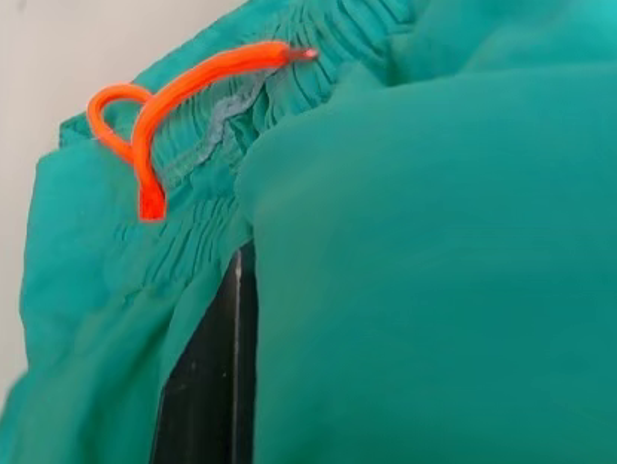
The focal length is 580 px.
Which lies at the greater depth: point 317,20 or point 185,393? Point 317,20
How far apart, point to point, are point 40,278 and point 317,20, in cm? A rough figure will do. 10 cm
How much distance separates the camera from point 103,354, in cm? A rough figure will do. 10 cm
Between point 189,113 and point 103,354, what's the distance, in cm? A rough figure will do. 6 cm
Which of these is closer to the viewer: point 180,301 or point 40,278? Point 180,301
Please report the distance between the lens and point 189,113. (in cm) A rough figure will do. 14 cm
